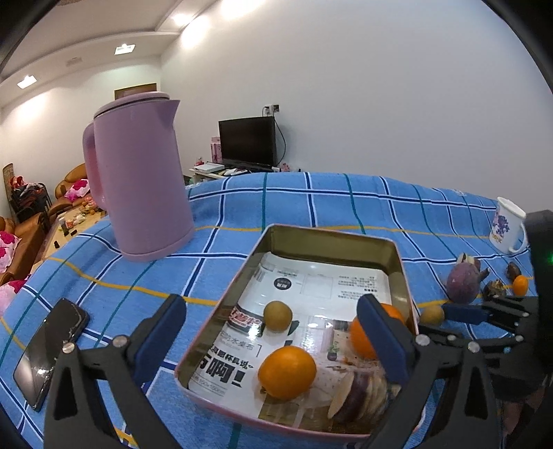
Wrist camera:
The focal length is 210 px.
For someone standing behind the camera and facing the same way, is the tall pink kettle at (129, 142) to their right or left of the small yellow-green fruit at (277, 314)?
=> Left
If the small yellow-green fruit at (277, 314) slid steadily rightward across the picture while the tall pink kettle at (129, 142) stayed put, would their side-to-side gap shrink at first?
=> No
